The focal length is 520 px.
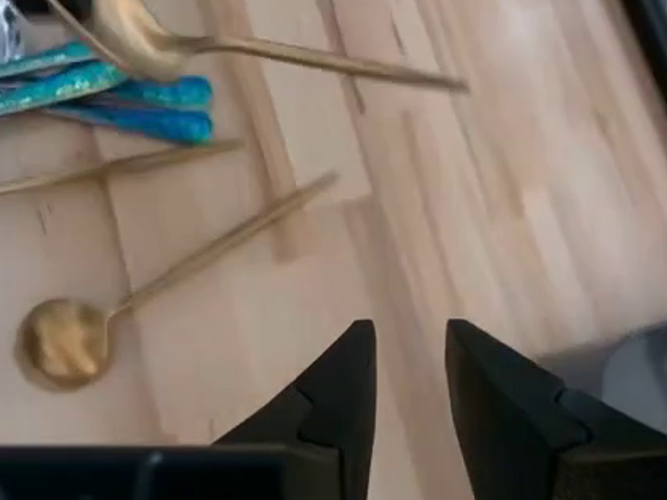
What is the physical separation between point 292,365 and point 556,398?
0.661 ft

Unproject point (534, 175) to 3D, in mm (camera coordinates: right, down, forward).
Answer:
(130, -48, 327)

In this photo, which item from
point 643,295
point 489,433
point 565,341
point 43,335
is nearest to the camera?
point 489,433

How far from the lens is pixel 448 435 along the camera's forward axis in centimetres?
26.9

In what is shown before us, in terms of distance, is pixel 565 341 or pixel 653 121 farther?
pixel 653 121

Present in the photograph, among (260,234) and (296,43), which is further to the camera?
(296,43)

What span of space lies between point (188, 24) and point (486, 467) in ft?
0.937

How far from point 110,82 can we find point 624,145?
33.2 centimetres

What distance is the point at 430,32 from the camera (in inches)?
13.20

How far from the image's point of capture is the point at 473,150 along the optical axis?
0.320 m

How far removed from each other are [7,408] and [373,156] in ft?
0.705

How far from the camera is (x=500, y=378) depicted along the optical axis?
77mm

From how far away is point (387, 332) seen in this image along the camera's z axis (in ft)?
0.905

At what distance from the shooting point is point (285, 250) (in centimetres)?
27.4

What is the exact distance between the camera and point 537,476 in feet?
0.211

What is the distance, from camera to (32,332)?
0.762 ft

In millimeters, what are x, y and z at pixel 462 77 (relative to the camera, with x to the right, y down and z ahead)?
(85, -113, 333)

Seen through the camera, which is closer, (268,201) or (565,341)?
(268,201)

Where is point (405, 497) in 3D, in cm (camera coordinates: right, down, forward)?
(3.6, 12.4, 25.6)

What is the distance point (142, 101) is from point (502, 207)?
21.3 centimetres

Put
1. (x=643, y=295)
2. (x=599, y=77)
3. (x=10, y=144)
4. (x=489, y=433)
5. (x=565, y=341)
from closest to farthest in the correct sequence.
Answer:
(x=489, y=433) → (x=10, y=144) → (x=565, y=341) → (x=643, y=295) → (x=599, y=77)

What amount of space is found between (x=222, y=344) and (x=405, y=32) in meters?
0.224

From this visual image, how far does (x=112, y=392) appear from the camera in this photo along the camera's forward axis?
0.238 metres
